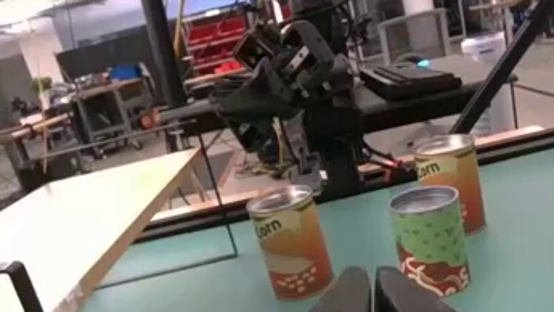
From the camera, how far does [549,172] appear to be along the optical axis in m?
0.64

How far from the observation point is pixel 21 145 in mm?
4377

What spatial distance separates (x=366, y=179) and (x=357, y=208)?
0.09 meters

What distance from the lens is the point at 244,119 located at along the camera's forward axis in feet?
1.96

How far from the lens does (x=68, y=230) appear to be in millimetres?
403

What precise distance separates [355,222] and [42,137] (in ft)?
14.30

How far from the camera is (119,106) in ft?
15.37

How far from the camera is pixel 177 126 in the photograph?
1.21 metres

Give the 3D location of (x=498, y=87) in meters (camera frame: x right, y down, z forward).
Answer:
(0.316, -0.097, 0.724)

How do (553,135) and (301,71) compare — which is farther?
(553,135)

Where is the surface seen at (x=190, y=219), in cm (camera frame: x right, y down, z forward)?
(-13.4, 10.1, 82.8)

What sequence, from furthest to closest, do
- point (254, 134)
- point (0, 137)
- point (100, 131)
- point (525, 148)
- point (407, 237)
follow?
point (100, 131) → point (0, 137) → point (525, 148) → point (254, 134) → point (407, 237)

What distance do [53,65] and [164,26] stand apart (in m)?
4.05

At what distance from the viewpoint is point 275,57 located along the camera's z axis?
606 mm

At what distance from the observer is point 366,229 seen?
630 millimetres

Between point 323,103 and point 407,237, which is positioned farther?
point 323,103

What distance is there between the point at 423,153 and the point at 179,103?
78.5cm

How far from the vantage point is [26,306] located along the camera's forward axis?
9.67 inches

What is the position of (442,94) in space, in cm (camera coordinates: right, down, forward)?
(35.8, -13.3, 110.9)

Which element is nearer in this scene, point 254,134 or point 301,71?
point 301,71

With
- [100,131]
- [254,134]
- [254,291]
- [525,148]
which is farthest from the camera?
[100,131]

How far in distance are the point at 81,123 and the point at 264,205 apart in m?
4.50

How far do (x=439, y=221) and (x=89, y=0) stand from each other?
4.82 meters
